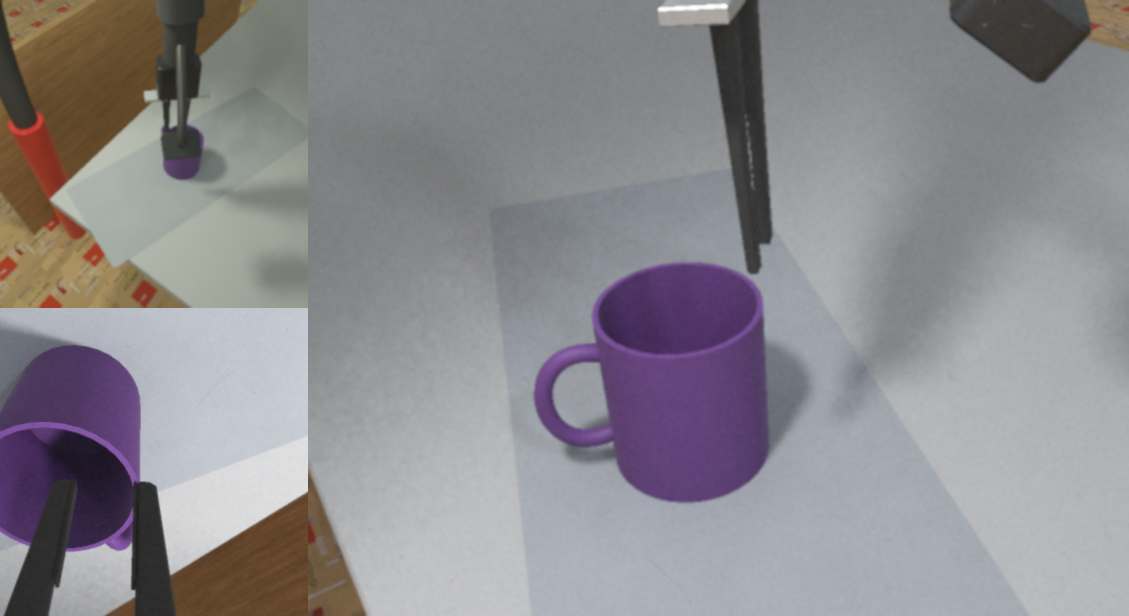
(1) Where along the depth axis is the surface at (182, 537), counting from the camera?
Solution: 367 millimeters
(2) how about the mug seen at (52, 455), is it farther than 100 millimeters from the camera
True or false?
Solution: true
(3) Tell me the distance from the camera to the surface at (205, 371).
Solution: 270 millimeters
(4) Between the surface at (277, 533) and the surface at (266, 354), what's closest to the camera?
Solution: the surface at (266, 354)
(5) Which is farther out, the surface at (204, 577) or the surface at (91, 313)?
Solution: the surface at (204, 577)
(6) From the surface at (192, 393), how far is the mug seen at (52, 455)?
Solution: 111 millimeters
(7) Estimate the distance between the camera and the surface at (192, 393).
Solution: 280 millimeters
